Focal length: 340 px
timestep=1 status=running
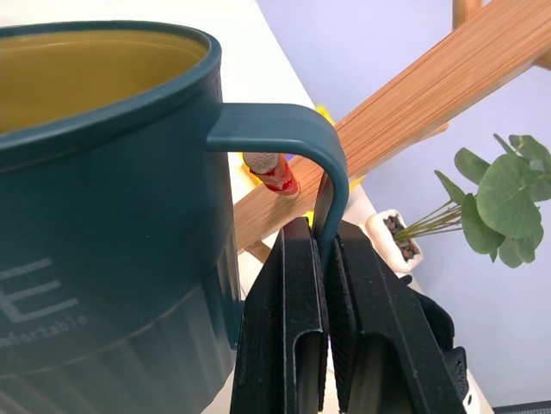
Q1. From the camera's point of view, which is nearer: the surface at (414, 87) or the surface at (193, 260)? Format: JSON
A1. {"estimate": "surface at (193, 260)"}

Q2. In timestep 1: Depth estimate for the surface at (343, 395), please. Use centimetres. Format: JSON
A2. {"estimate_cm": 6.7}

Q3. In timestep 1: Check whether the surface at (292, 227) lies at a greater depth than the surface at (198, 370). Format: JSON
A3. {"estimate": false}

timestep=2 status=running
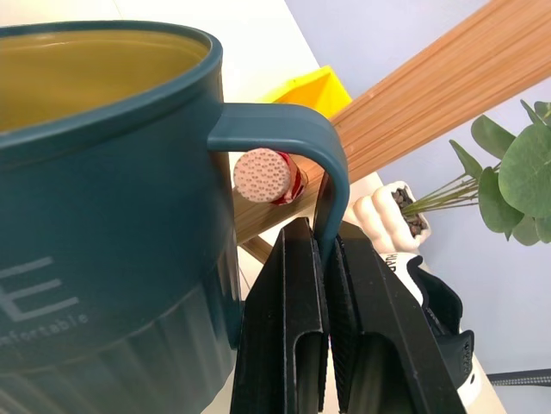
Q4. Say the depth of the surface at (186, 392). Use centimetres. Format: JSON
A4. {"estimate_cm": 9.9}

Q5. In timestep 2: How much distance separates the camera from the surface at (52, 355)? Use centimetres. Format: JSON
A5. {"estimate_cm": 6.9}

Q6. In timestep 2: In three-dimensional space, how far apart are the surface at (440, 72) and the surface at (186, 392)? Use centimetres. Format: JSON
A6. {"estimate_cm": 12.2}

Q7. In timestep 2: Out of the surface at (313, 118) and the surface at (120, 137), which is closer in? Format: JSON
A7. {"estimate": "surface at (120, 137)"}

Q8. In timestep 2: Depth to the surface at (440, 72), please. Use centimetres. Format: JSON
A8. {"estimate_cm": 10.1}

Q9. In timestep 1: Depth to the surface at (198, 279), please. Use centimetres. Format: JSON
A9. {"estimate_cm": 8.2}

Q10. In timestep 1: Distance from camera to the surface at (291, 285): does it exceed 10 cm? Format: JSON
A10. {"estimate": false}

